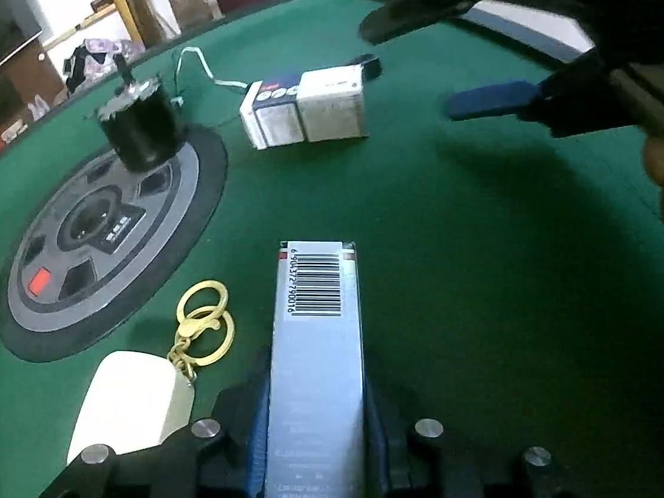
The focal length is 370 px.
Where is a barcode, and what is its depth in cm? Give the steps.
Pixel: (312, 273)
Opposite edges: (289, 283), (340, 283)
Apparent size = 340 - 289 = 51 px
True size ≈ 1.7 cm
Distance from the camera = focal length · true size / apparent size = 370 · 1.7 / 51 = 12.3 cm
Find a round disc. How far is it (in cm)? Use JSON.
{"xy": [112, 232], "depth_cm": 22.2}
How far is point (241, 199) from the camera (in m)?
0.21
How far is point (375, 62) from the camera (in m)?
0.25
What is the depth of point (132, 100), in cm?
22.0
